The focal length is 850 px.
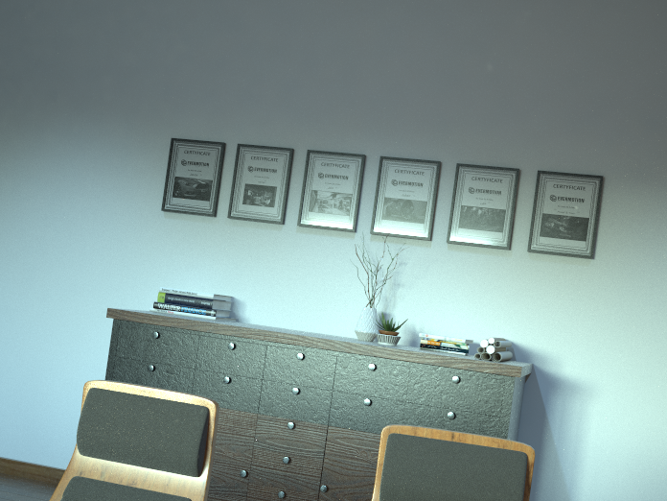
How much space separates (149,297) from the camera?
5.68 metres

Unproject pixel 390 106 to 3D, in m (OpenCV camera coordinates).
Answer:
(0.36, -0.89, 5.33)

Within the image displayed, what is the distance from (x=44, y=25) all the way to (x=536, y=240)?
12.2 feet

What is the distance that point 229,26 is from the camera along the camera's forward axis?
572 centimetres

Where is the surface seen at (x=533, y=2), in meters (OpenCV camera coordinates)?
(1.20, -1.49, 5.13)

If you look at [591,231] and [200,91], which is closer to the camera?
[591,231]

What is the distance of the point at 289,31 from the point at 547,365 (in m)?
2.67

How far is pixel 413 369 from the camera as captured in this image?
4363 millimetres

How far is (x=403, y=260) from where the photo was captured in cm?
520

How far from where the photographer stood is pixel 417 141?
17.2 feet

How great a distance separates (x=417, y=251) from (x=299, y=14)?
5.66ft

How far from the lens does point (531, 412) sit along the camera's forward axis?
16.0 feet

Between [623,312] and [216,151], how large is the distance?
108 inches

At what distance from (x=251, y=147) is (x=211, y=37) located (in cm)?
81

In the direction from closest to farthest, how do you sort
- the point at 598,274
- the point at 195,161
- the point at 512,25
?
1. the point at 598,274
2. the point at 512,25
3. the point at 195,161

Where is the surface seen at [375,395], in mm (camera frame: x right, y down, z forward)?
(218, 760, 4407)

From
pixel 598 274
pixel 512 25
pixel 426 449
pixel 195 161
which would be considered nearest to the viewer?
pixel 426 449

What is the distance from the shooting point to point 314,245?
17.6 feet

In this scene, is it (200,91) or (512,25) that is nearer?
(512,25)

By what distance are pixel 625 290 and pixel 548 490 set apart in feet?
4.08

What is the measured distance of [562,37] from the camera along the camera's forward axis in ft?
16.6

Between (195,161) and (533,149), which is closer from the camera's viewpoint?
(533,149)

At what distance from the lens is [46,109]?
607cm
